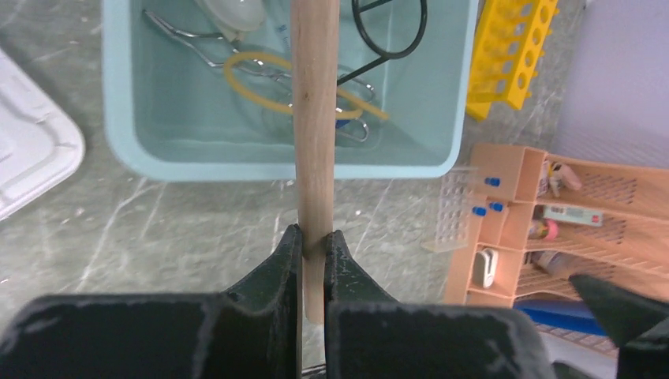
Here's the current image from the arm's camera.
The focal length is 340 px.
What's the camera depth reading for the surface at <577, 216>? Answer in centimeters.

64.7 cm

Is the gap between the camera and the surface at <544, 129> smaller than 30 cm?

no

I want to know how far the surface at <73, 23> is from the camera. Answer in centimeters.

27.5 cm

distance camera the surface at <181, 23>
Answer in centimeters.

31.1 cm

